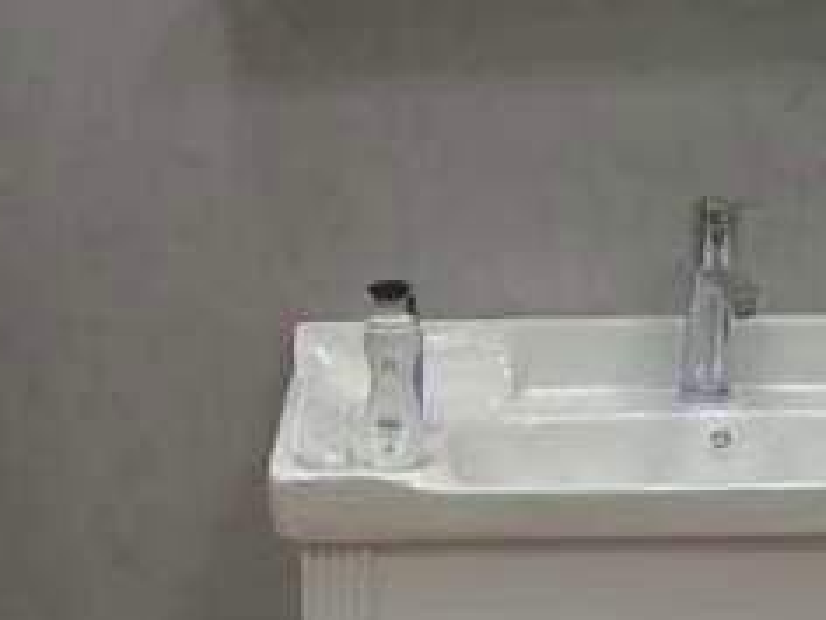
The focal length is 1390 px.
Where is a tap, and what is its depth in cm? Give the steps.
Position in the image: (722, 295)
Edges: (713, 397), (731, 201)
Size in the image = sqrt((731 - 713)^2 + (397 - 201)^2) = 197 px
Actual size ≈ 17.4 cm
Depth = focal length * actual size / size in the image = 1390 * 17.4 / 197 = 122.8 cm
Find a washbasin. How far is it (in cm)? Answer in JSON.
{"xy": [565, 436], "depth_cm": 118.4}
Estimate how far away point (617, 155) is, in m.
1.26
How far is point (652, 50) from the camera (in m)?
1.24
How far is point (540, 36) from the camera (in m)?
1.24
